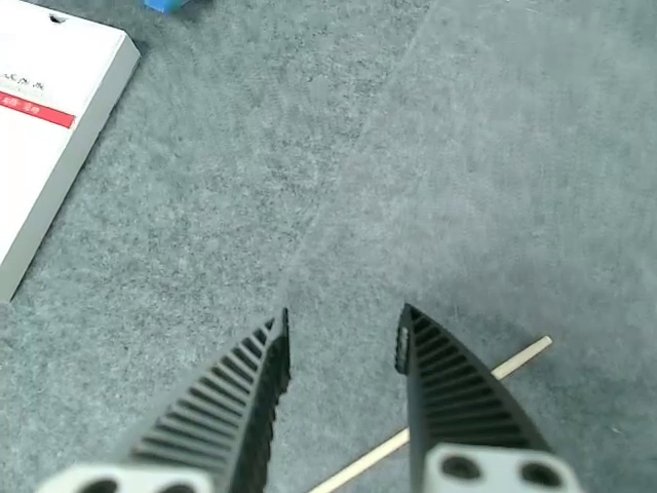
[request] What distance separates the white box at (51, 114) from the camera in centimeters?
[reply] 28.9 centimeters
[request] Compared to point (148, 453), how much farther from the lens is point (524, 73) in centimeters?
[reply] 21.9 centimeters
[request] Tell me the distance between the white box at (51, 114) and point (198, 194). Use centimeters.
[reply] 10.2 centimeters
